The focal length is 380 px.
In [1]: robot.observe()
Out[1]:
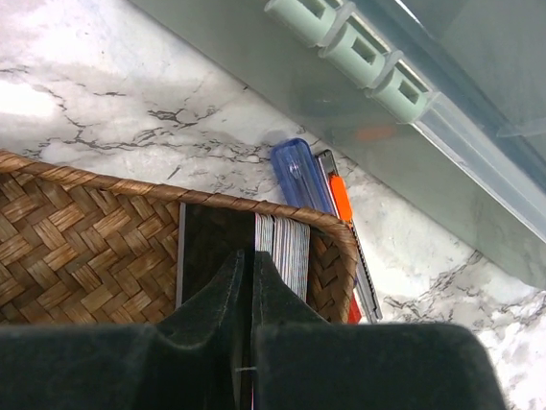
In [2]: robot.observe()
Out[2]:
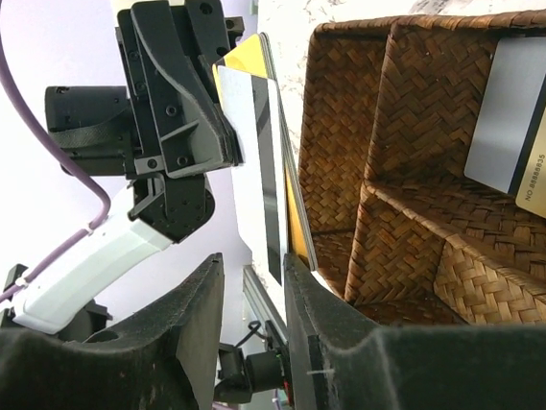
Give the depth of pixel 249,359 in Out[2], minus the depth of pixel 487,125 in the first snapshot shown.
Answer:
505 mm.
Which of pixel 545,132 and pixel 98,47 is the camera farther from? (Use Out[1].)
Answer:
Pixel 98,47.
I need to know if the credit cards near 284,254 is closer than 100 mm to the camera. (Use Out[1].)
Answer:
No.
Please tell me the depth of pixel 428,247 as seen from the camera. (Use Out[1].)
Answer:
About 289 mm.
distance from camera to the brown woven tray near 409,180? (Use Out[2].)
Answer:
About 247 mm.
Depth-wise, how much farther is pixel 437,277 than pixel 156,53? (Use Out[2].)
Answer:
About 88 mm.
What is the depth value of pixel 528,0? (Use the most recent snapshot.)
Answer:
About 212 mm.
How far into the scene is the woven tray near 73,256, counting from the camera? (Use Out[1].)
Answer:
About 173 mm.
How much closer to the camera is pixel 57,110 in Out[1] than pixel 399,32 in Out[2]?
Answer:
36 mm.
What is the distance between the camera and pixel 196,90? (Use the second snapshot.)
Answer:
About 183 mm.
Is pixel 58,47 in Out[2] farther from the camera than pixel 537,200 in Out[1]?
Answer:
Yes.
